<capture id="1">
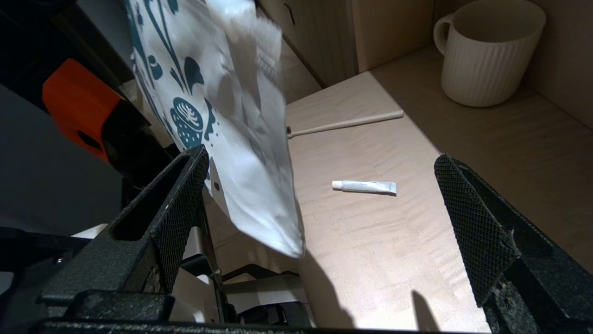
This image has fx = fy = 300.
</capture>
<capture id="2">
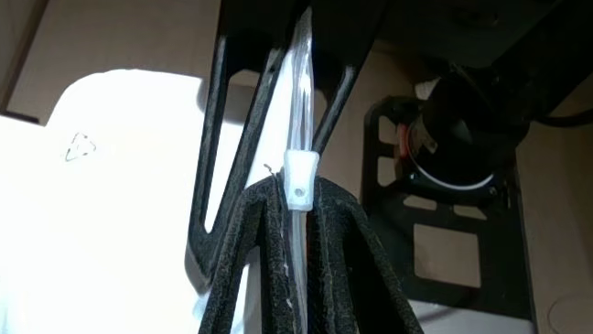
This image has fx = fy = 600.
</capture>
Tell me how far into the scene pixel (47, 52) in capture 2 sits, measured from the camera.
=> It's roughly 47.1 inches from the lens.
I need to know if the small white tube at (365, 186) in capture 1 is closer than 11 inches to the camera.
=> nope
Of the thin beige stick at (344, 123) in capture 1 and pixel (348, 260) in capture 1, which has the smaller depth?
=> Pixel (348, 260) in capture 1 is closer to the camera.
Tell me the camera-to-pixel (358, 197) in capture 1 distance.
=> Depth: 14.2 inches.
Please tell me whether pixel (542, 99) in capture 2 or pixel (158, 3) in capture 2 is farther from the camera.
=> That's pixel (158, 3) in capture 2.
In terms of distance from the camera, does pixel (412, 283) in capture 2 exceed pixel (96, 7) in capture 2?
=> nope
